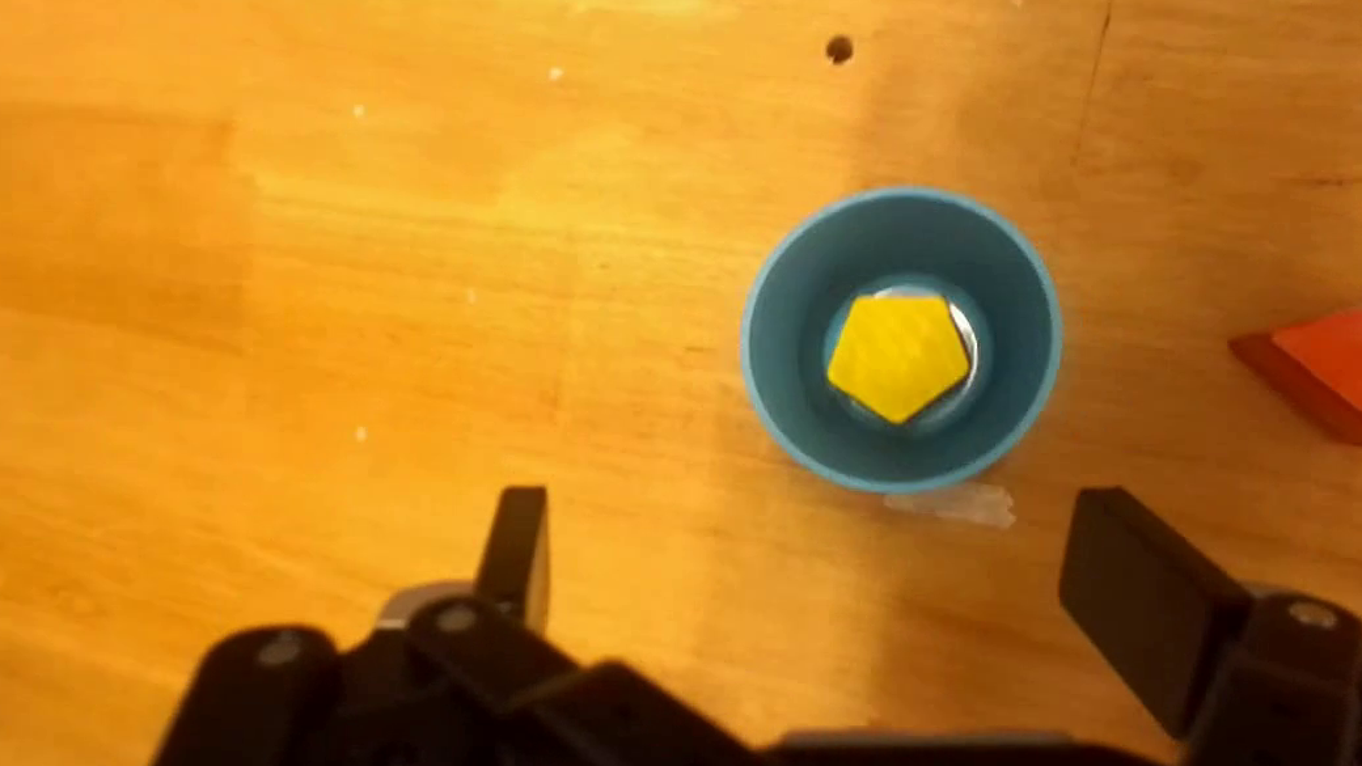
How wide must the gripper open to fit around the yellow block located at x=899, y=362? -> 3.8 centimeters.
